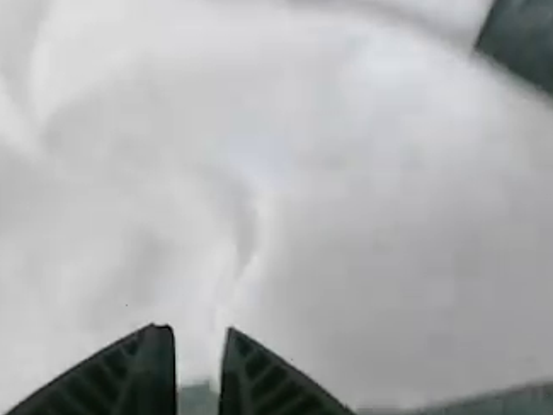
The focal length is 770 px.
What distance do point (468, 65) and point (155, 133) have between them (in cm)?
6.6

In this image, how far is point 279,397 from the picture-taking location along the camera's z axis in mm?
112

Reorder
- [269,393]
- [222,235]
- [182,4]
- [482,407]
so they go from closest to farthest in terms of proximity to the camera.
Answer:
[269,393] < [182,4] < [222,235] < [482,407]

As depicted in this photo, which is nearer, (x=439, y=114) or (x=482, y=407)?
(x=439, y=114)

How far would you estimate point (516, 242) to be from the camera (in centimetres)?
17.9

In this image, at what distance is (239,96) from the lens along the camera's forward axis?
0.161 m

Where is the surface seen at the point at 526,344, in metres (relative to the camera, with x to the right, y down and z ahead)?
(0.061, 0.034, 0.192)

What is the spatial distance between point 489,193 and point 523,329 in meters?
0.039

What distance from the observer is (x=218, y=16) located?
0.504 feet

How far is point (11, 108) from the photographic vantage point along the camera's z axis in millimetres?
161

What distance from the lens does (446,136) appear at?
16.7 centimetres

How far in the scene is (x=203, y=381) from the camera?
195mm

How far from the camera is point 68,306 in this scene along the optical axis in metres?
0.184

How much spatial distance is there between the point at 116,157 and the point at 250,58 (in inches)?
1.44

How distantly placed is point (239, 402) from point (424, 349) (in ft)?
0.293

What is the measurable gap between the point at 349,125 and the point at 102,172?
0.180 feet

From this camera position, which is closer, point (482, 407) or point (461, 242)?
point (461, 242)

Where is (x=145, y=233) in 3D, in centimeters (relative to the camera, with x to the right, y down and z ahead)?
(-3.0, 0.6, 17.5)

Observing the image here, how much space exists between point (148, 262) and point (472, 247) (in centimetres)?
7.5

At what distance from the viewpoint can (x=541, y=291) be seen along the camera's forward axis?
7.28 inches

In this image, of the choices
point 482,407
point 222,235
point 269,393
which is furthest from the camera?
point 482,407

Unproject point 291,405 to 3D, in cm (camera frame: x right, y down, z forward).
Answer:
(0.2, 2.9, 11.0)

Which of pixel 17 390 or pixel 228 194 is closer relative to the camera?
pixel 228 194
